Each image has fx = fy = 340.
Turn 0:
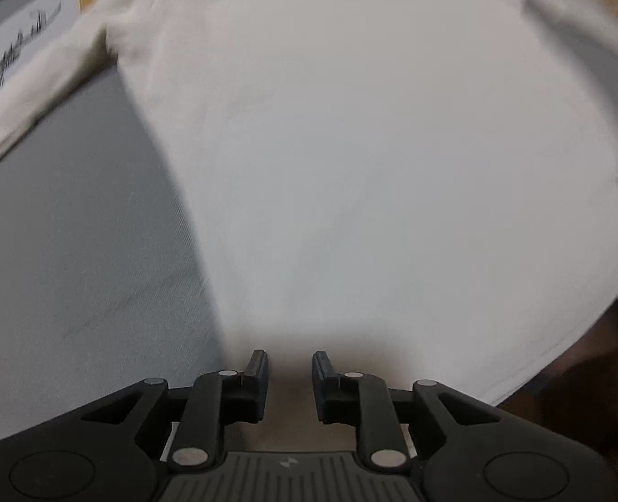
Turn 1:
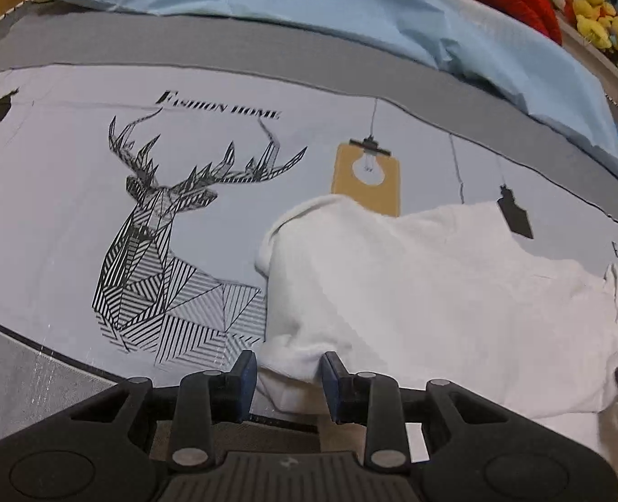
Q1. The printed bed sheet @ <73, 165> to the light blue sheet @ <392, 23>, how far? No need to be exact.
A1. Just about 19in.

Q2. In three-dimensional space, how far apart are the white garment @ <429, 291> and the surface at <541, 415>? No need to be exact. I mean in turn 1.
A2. Estimated: 6in.

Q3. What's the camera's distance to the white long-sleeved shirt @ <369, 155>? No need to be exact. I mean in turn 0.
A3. Maybe 7in.

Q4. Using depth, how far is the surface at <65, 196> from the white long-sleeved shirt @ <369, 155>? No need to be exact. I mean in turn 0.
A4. Roughly 7in.

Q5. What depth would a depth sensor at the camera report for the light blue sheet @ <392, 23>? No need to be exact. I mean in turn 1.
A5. Roughly 17in.

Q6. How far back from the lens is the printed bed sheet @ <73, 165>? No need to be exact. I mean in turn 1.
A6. Approximately 9in.

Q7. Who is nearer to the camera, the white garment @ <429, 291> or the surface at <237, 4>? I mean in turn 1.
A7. I'd say the white garment @ <429, 291>.

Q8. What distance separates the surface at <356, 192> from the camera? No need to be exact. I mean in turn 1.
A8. About 11in.

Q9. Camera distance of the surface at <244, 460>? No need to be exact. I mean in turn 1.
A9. It's 2in away.

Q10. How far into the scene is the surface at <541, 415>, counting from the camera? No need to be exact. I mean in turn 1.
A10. The surface at <541, 415> sits about 8in away.

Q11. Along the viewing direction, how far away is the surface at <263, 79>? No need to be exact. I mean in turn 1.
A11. 13in or so.

